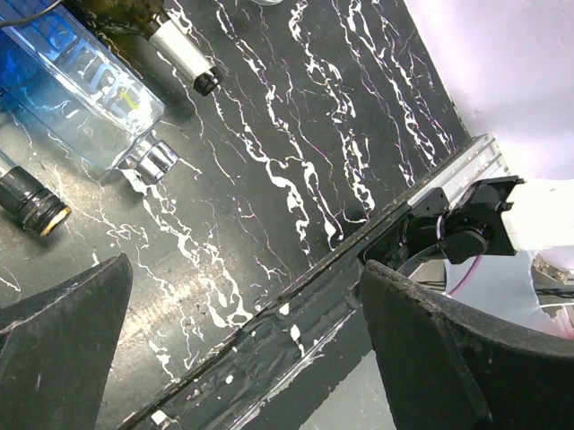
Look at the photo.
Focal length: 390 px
- lateral correction for the blue bottle located at x=50, y=72: left
- the wine bottle located at x=145, y=26 side relative to gripper (left/right): left
- forward TCP travel left to the blue bottle located at x=50, y=72 (m): 0.170
